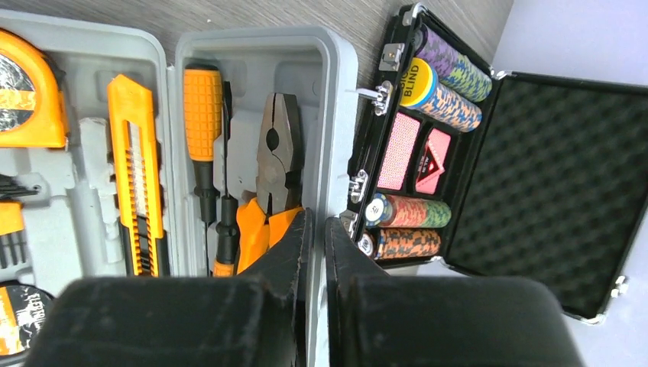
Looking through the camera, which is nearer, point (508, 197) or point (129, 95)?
point (129, 95)

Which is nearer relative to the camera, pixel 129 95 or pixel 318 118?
pixel 318 118

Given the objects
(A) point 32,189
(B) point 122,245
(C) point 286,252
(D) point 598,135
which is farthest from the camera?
(D) point 598,135

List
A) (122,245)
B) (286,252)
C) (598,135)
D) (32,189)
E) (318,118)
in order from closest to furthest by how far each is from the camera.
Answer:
(286,252)
(318,118)
(32,189)
(122,245)
(598,135)

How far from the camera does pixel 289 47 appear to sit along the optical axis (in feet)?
0.445

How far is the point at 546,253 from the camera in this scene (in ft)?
1.472

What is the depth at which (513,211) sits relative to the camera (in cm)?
47.2

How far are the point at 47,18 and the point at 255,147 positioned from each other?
0.431ft

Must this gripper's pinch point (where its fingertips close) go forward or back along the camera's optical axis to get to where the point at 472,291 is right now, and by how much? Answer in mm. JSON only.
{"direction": "back", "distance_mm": 116}

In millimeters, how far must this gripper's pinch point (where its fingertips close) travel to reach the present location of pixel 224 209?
70

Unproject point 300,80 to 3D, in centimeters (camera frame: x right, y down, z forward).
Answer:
(-1.1, -4.5, 14.2)

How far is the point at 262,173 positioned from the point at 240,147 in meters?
0.029

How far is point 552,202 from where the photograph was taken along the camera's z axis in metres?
0.447

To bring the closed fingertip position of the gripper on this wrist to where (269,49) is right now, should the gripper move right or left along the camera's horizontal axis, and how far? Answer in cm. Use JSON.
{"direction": "left", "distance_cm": 2.2}

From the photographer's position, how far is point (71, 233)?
20.6 centimetres

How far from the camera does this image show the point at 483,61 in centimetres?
44.3

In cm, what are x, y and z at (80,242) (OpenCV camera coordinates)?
(-15.9, 3.8, 21.2)

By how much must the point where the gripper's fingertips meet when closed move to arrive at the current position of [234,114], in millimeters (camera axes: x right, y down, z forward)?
(-47, -55, 31)

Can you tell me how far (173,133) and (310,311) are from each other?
14.7 centimetres

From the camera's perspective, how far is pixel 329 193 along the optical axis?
0.133 meters

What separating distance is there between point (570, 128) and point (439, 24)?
0.236m

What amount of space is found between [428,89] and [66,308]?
0.350 meters

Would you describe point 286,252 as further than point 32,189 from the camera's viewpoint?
No

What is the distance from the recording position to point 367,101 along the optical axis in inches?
14.37

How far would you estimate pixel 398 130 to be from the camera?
1.278 feet

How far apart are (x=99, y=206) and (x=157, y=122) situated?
0.221 ft

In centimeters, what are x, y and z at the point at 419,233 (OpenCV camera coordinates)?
(13.0, 6.7, 45.6)
